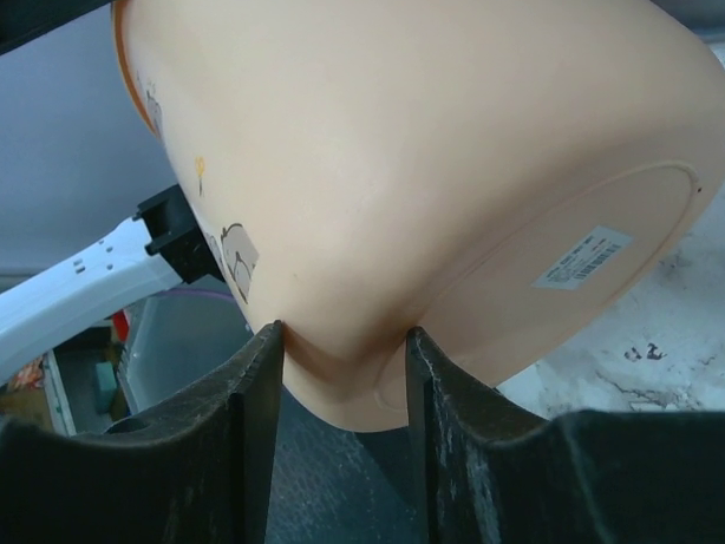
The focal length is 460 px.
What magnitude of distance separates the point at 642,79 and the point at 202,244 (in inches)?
15.16

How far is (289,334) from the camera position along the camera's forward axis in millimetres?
143

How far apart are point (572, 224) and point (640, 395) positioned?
19.8cm

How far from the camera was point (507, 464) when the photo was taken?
4.6 cm

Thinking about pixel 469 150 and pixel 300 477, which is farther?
pixel 300 477

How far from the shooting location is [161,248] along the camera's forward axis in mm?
408

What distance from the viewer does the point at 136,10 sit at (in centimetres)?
22.2

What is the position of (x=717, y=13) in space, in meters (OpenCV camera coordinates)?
(0.189, -0.138, 0.243)

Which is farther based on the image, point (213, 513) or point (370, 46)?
point (370, 46)

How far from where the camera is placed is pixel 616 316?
0.283 metres

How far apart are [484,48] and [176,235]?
355 mm

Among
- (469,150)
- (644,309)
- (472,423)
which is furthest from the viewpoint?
(644,309)

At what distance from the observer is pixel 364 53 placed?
12.7cm

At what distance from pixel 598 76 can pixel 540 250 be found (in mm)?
49

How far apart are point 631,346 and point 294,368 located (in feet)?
0.747

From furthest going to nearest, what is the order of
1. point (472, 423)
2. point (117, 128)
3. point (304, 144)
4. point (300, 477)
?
point (117, 128)
point (300, 477)
point (304, 144)
point (472, 423)

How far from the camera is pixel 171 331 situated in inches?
30.32

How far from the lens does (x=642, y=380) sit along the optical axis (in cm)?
27.4

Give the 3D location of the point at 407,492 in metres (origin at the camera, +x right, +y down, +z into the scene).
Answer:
(0.040, 0.193, 0.402)

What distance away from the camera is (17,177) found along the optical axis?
0.599m

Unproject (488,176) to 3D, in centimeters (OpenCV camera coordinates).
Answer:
(3.0, -2.3, 11.0)

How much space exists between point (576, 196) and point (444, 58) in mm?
50
